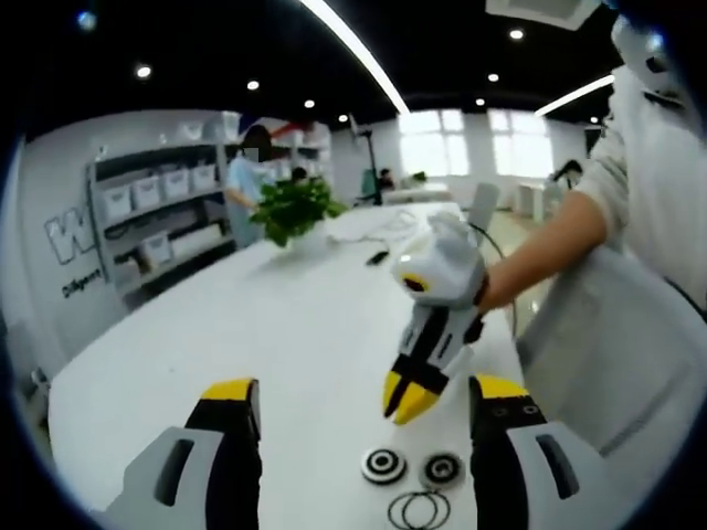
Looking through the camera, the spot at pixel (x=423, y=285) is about 0.20 m away.
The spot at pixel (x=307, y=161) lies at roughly 3.49 m from the camera.
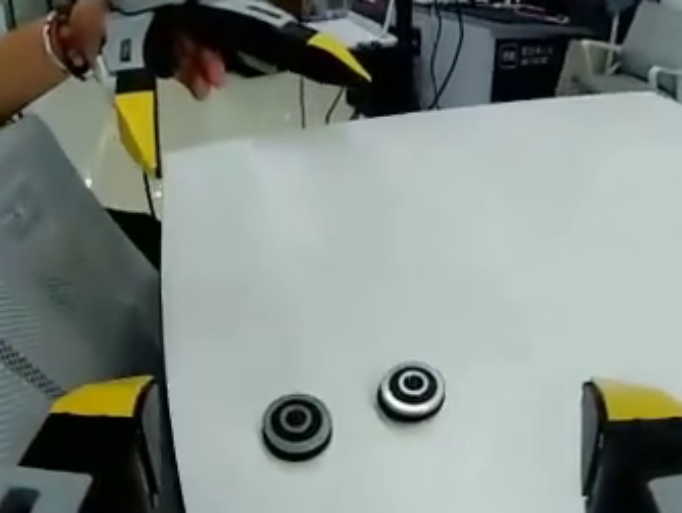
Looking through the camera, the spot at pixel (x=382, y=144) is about 0.62 m away.
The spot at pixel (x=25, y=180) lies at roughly 0.25 m from the camera.
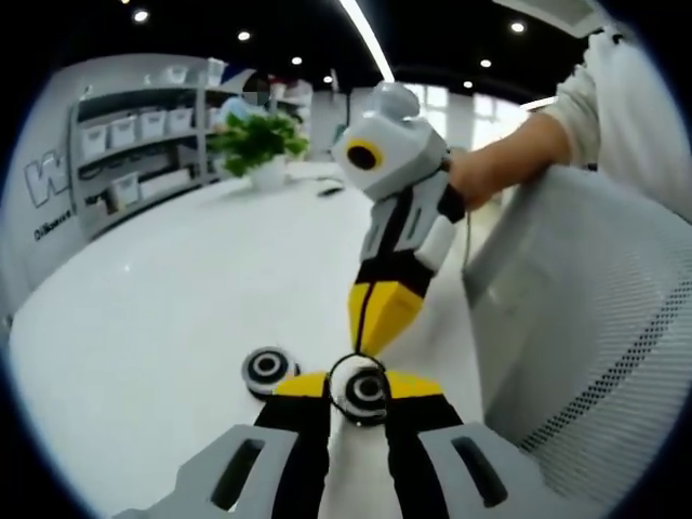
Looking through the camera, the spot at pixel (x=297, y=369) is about 0.16 m away.
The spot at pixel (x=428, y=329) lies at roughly 0.21 m from the camera.
